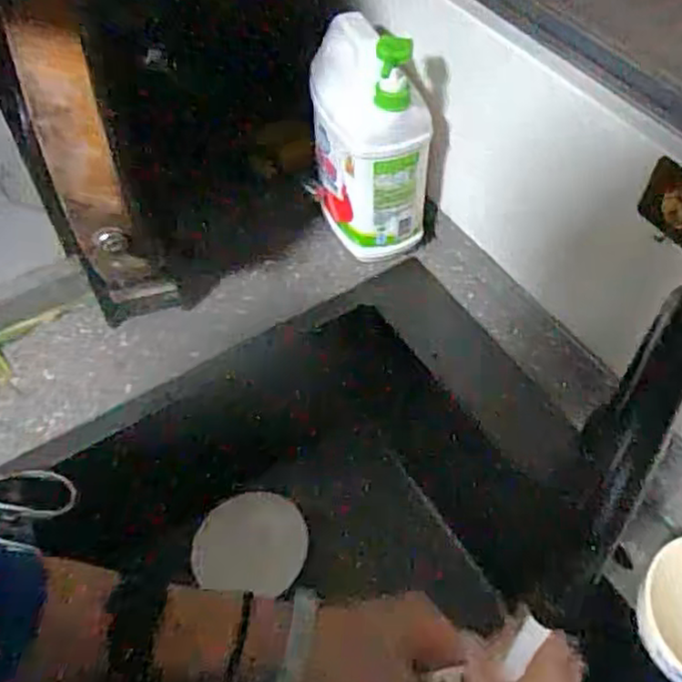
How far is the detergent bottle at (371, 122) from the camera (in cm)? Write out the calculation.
Opposite edges: (359, 12), (378, 261)
Actual size: about 24.9 cm
Apparent size = sqrt((378 - 359)^2 + (261 - 12)^2) = 250 px
Focal length: about 670 px
Distance = focal length * actual size / apparent size = 670 * 24.9 / 250 = 66.7 cm
